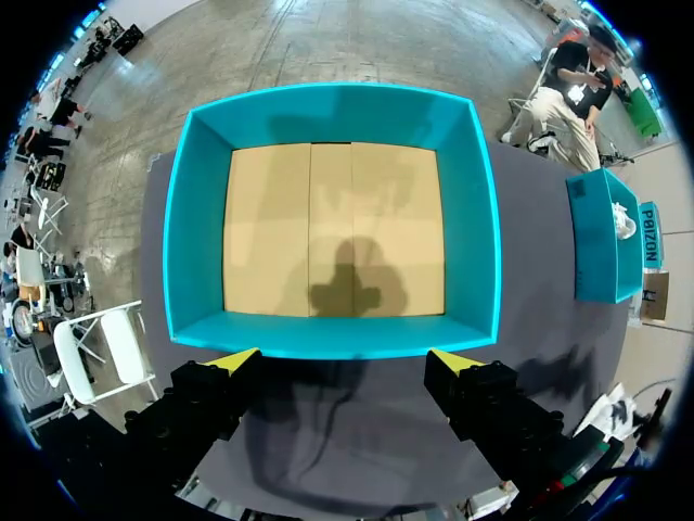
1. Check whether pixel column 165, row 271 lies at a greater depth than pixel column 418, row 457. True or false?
false
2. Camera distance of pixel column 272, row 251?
~0.337 m
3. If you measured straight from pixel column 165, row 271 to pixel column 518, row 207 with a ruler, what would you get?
~0.577 m
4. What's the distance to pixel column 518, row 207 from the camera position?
~0.345 m
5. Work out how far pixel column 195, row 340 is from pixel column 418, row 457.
~0.481 m
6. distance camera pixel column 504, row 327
~0.346 m
